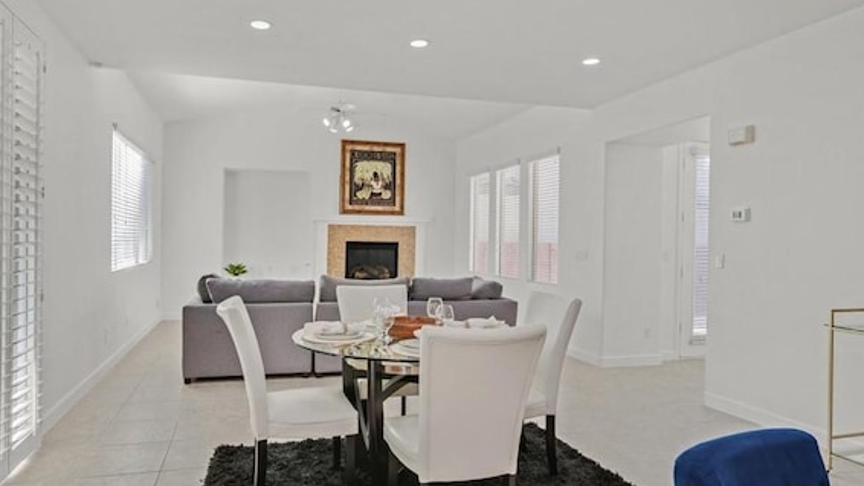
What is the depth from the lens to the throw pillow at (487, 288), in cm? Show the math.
Edges: (471, 288), (503, 288)
Real size across the line of sight ~ 29.6 cm
Size in pixels = 503 - 471 = 32 px
Focal length ~ 540 px
Depth = focal length * real size / size in pixels = 540 * 29.6 / 32 = 499.5 cm
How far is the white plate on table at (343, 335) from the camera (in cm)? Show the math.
Edges: (312, 335), (367, 338)
Real size across the line of sight ~ 27.3 cm
Size in pixels = sqrt((367 - 312)**2 + (338 - 335)**2) = 55 px
Depth = focal length * real size / size in pixels = 540 * 27.3 / 55 = 268.0 cm
